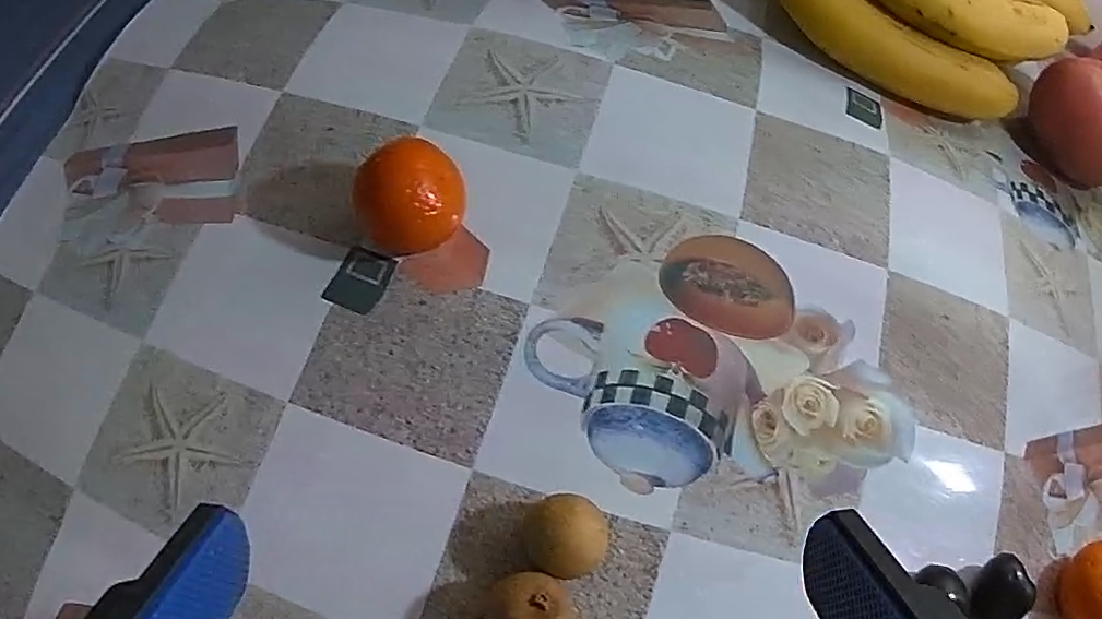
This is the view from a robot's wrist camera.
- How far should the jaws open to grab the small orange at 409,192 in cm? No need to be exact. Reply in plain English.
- Maybe 4 cm.
